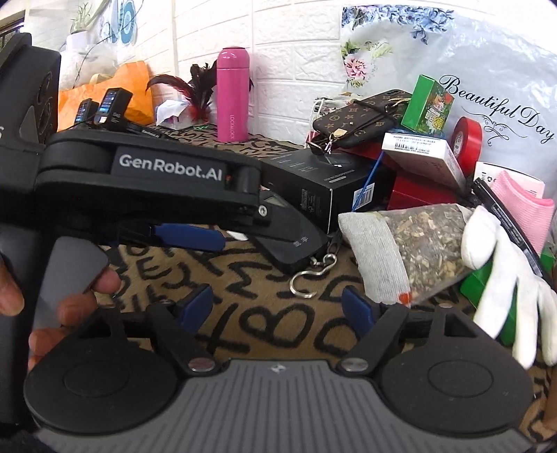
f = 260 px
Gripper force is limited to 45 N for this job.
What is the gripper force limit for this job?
The gripper force limit is 45 N.
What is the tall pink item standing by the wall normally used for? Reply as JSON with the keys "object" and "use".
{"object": "bottle", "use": "holding drinks"}
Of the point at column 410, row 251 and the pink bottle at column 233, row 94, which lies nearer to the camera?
point at column 410, row 251
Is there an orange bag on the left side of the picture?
Yes, there is an orange bag on the left.
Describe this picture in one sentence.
A black robotic gripper is in front of a cluttered table with boxes, gloves, a bottle and other small items against a white brick-patterned wall.
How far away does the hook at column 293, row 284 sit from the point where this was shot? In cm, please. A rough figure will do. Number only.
19
